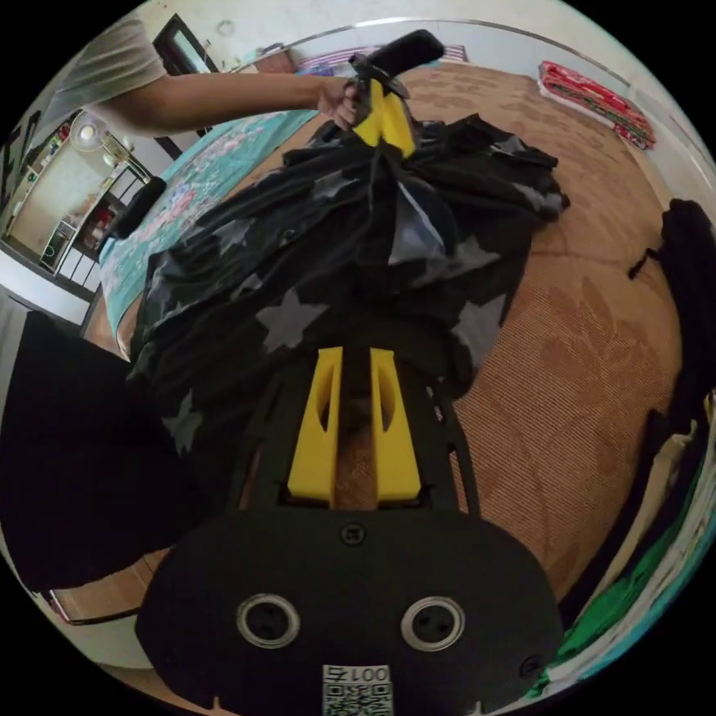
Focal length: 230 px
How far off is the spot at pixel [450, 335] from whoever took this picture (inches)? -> 9.2 in.
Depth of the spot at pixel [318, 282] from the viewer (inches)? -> 11.6 in.
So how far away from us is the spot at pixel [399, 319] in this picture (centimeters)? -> 25.5 cm.
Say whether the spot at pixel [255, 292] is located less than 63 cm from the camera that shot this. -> Yep.
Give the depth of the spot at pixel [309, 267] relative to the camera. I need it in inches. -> 12.1 in.
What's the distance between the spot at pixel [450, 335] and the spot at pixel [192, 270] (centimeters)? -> 48.1 cm.
